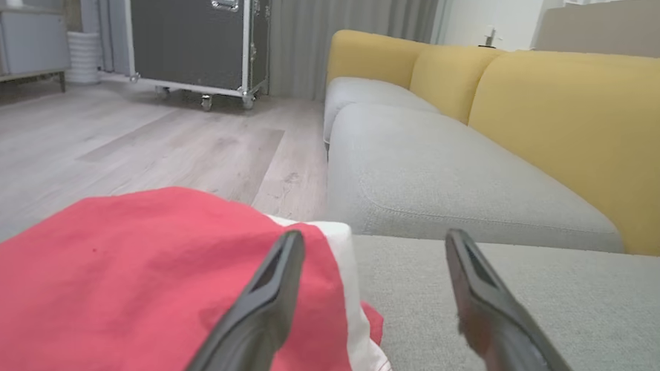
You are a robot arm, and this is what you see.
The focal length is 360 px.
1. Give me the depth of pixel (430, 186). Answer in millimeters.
670 millimetres.
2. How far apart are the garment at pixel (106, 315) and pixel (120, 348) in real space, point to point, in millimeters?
19 millimetres.
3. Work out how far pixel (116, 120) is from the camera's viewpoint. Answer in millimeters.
2070 millimetres.
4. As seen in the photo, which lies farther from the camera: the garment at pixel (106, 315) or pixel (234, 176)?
Pixel (234, 176).
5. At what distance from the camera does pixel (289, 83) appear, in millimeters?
3522 millimetres.
